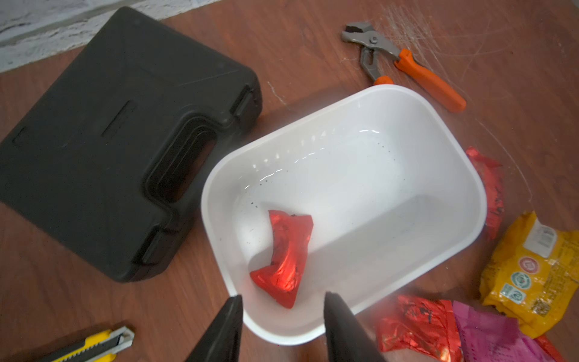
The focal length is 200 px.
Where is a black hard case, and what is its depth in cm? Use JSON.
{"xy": [118, 141], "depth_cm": 20.1}
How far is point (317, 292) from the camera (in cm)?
22.2
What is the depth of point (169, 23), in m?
0.321
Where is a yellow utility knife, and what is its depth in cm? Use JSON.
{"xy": [93, 344], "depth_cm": 20.8}
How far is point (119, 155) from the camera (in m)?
0.198
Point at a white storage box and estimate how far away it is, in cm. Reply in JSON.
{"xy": [392, 195], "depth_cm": 25.0}
